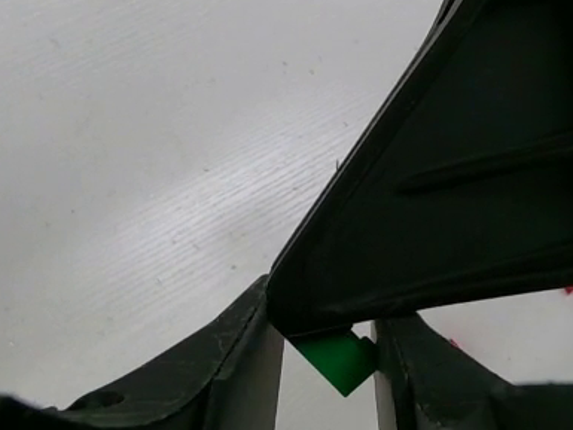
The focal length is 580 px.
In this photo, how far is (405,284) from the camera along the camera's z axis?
4.49 inches

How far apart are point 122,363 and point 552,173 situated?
0.283 m

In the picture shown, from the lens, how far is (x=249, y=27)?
406 millimetres

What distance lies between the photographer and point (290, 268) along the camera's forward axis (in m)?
0.116

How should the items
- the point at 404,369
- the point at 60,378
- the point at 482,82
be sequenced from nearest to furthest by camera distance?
the point at 404,369, the point at 482,82, the point at 60,378

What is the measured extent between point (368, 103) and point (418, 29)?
0.258 ft

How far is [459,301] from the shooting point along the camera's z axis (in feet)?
0.367

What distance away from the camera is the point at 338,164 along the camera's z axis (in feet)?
1.281

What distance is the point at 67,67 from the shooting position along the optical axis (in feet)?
1.233

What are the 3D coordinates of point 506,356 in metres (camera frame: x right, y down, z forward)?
(0.148, 0.095, 0.375)

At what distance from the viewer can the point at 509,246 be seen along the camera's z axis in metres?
0.111

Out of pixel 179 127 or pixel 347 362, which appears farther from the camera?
pixel 179 127

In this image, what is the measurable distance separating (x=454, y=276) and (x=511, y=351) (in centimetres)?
30.0

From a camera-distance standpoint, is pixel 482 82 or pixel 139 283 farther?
pixel 139 283

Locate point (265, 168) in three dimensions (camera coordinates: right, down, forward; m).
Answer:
(-0.013, -0.030, 0.381)

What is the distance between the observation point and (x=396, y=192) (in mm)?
112

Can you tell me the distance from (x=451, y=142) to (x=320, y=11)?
33.7 centimetres

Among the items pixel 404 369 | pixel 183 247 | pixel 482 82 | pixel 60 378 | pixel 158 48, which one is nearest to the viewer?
pixel 404 369

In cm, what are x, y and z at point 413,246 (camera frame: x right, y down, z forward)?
(2.5, 0.6, 11.3)

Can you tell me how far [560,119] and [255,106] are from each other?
298mm

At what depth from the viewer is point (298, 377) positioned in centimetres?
34.9

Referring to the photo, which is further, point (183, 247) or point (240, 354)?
point (183, 247)
